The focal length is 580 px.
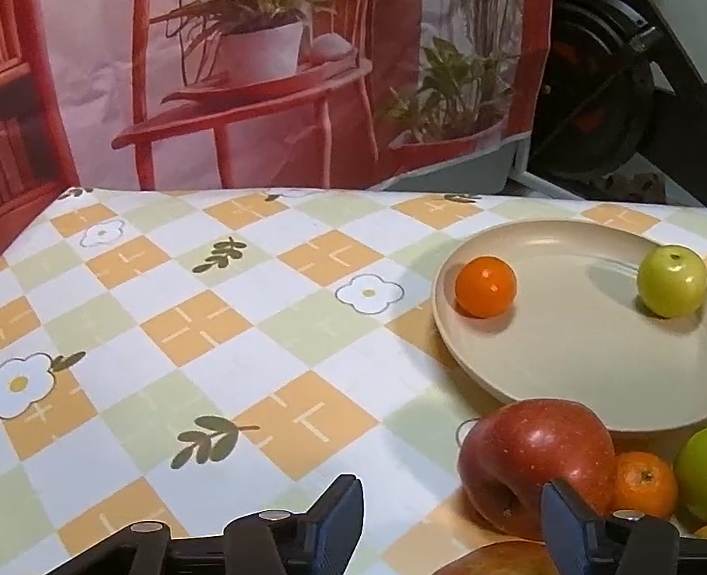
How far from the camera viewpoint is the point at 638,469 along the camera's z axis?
0.224 m

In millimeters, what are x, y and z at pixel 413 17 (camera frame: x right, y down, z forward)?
(92, -492, 978)

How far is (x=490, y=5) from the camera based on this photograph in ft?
3.503

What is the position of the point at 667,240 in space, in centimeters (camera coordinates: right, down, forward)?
(25.6, -4.4, 43.2)

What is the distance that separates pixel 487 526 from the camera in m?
0.241

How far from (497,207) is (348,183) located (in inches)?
24.41

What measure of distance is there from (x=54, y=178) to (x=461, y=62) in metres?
0.788

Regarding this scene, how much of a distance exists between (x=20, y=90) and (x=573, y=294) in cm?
67.0

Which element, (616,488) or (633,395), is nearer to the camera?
(616,488)

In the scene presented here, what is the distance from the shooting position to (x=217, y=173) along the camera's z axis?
887 millimetres

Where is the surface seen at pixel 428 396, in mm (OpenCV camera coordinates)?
(40, 58, 308)

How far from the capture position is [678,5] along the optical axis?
124.0 centimetres

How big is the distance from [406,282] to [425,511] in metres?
0.177

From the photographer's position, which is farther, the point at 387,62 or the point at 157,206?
the point at 387,62

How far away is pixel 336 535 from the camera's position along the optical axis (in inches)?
4.56

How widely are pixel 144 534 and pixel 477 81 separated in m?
1.197

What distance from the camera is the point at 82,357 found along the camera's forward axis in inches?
13.60

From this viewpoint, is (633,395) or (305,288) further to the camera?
(305,288)

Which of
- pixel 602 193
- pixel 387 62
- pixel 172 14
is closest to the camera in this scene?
pixel 172 14

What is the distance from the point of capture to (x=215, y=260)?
0.425 meters

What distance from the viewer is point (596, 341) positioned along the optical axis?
1.086 feet

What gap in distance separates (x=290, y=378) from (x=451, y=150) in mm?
982

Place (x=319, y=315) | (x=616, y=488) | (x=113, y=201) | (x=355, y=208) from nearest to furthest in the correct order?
(x=616, y=488)
(x=319, y=315)
(x=355, y=208)
(x=113, y=201)
